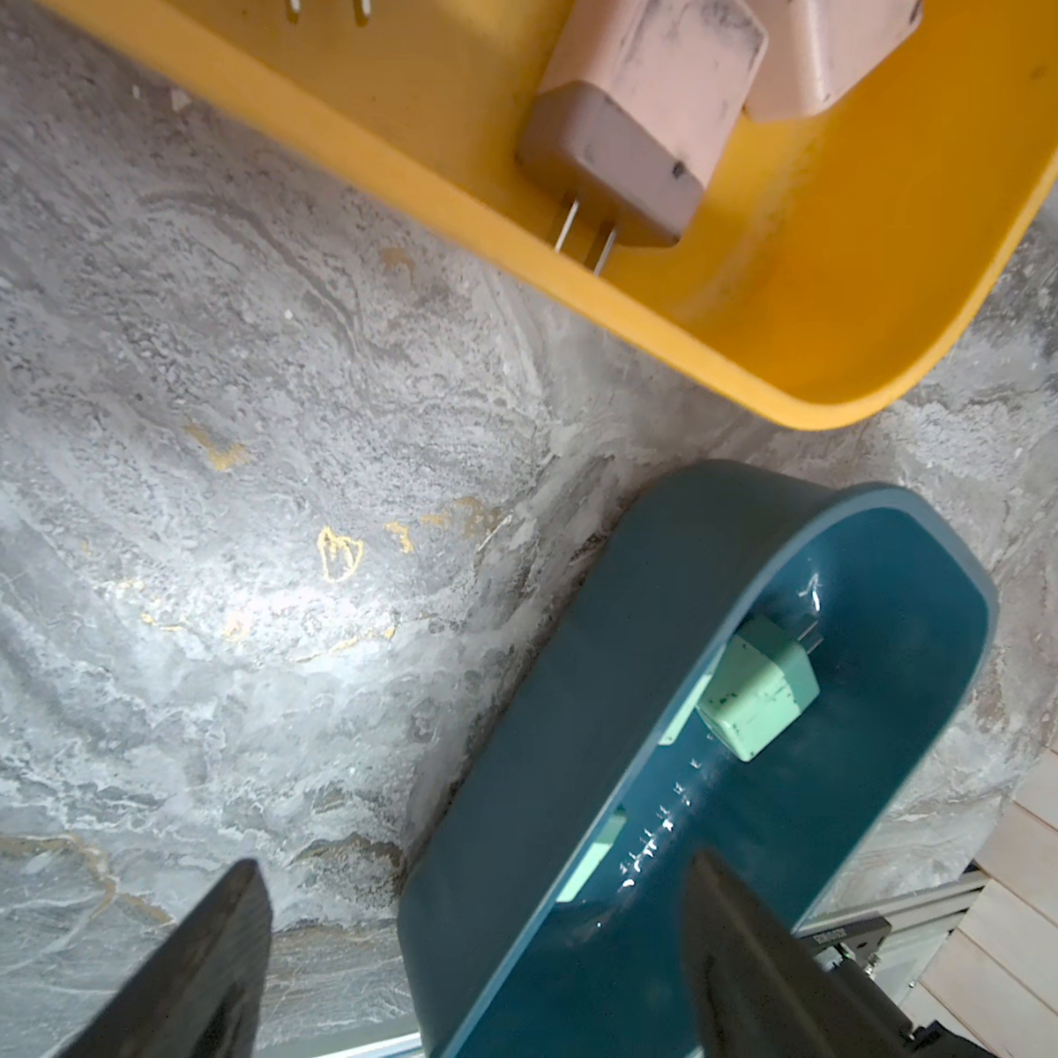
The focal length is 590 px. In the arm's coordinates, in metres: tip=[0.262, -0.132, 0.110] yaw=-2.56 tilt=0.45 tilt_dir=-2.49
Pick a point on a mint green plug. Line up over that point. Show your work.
Mint green plug: at (763, 685)
Where the gripper would land: (335, 590)
Error right in the image: about 0.158 m
Error up in the image: about -0.066 m
Image right, in the arm's axes = (cos(yaw), sin(yaw)) = (cos(-2.56), sin(-2.56)) = (-0.836, -0.549)
Image up, in the arm's axes = (-sin(yaw), cos(yaw)) = (0.549, -0.836)
Move = error right * image right + error up * image up = 0.158 * (-0.836, -0.549) + (-0.066) * (0.549, -0.836) = (-0.168, -0.032) m
Target = tip + move = (0.262, -0.132) + (-0.168, -0.032) = (0.094, -0.164) m
Length of the move = sqrt((-0.168)^2 + (-0.032)^2) = 0.171 m
Lined up before moving (within 0.02 m)? 0.171 >= 0.02, so no
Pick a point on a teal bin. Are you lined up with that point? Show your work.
Teal bin: at (533, 975)
Where the gripper would land: (335, 590)
Error right in the image: about 0.064 m
Error up in the image: about -0.194 m
Image right, in the arm's axes = (cos(yaw), sin(yaw)) = (cos(-2.56), sin(-2.56)) = (-0.836, -0.549)
Image up, in the arm's axes = (-sin(yaw), cos(yaw)) = (0.549, -0.836)
Move = error right * image right + error up * image up = 0.064 * (-0.836, -0.549) + (-0.194) * (0.549, -0.836) = (-0.160, 0.127) m
Target = tip + move = (0.262, -0.132) + (-0.160, 0.127) = (0.102, -0.005) m
Length of the move = sqrt((-0.160)^2 + 0.127^2) = 0.204 m
Lined up (within 0.02 m)? 0.204 >= 0.02, so no
